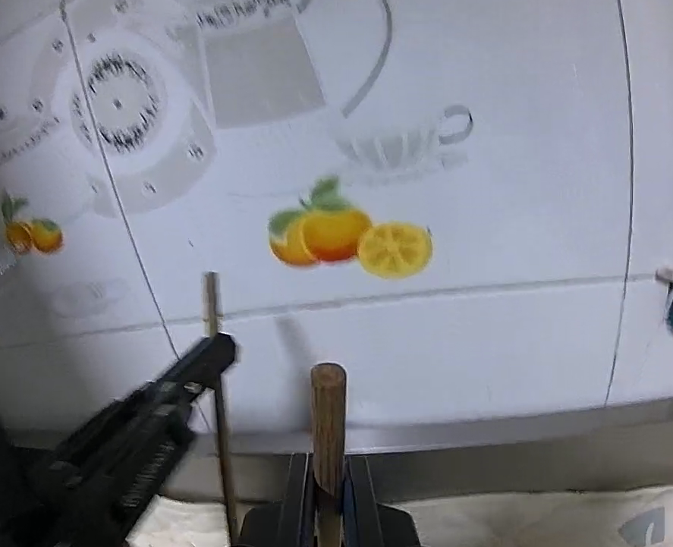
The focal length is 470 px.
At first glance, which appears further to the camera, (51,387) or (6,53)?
(51,387)

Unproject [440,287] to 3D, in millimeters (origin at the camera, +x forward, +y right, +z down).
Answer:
(290, 66, 8)

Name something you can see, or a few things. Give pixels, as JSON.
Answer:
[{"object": "thicker wooden handle", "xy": [326, 419]}]

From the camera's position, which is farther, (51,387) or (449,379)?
(51,387)

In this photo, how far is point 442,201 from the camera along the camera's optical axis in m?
0.266

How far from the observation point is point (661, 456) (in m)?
0.293

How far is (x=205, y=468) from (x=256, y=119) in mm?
277

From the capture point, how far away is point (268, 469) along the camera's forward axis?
0.344 meters

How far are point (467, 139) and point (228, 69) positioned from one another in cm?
14.0

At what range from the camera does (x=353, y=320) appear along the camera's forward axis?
308 millimetres

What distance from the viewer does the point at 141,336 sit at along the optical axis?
338mm

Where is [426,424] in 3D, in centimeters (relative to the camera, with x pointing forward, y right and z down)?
(33.4, 6.9, 11.3)

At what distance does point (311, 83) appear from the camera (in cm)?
24.7

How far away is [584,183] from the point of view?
9.75 inches

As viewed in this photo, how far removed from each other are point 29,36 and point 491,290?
360 millimetres

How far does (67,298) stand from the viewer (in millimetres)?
331

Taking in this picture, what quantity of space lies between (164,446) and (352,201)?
0.173 m

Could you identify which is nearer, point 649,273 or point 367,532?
point 367,532
